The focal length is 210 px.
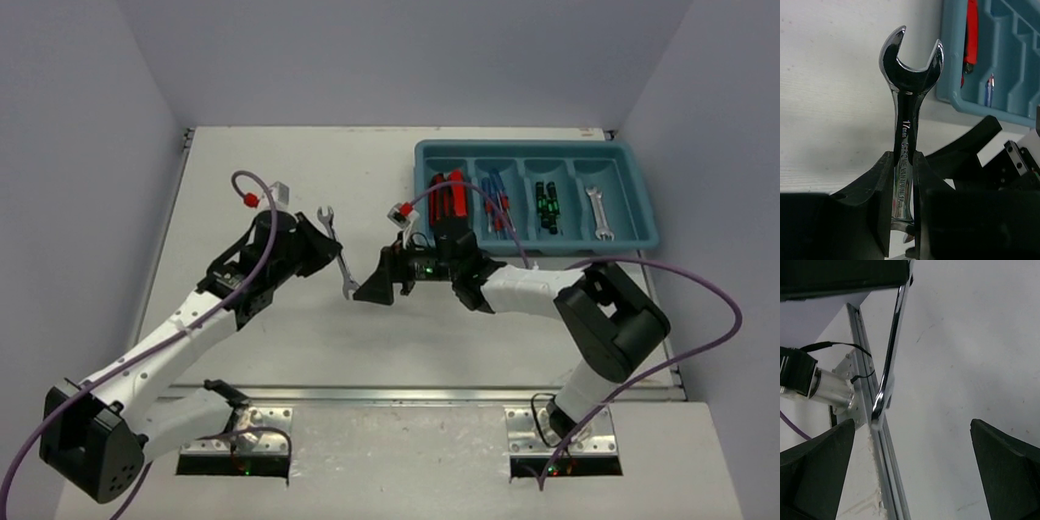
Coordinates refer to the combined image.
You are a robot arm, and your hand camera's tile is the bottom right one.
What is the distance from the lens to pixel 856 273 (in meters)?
0.104

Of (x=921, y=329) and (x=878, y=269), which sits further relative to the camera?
(x=921, y=329)

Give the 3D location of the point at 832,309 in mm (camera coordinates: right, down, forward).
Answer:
(-224, -234, 622)

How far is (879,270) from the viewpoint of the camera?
102 millimetres

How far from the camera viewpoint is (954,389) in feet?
0.959

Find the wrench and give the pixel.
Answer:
(890, 352)

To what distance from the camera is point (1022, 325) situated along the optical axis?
252mm

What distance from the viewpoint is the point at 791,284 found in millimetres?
107

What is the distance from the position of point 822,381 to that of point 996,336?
305mm

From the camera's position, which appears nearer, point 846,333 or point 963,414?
point 963,414

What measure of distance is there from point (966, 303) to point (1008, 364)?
5.07 inches

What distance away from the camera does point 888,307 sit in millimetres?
469

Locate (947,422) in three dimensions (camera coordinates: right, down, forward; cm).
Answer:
(5.0, 4.3, 28.4)

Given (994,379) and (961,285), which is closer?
(994,379)

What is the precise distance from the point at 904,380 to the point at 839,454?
9.94 inches

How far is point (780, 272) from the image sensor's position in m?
0.105

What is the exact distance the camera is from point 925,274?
0.411 m

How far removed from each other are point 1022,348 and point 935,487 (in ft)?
0.658
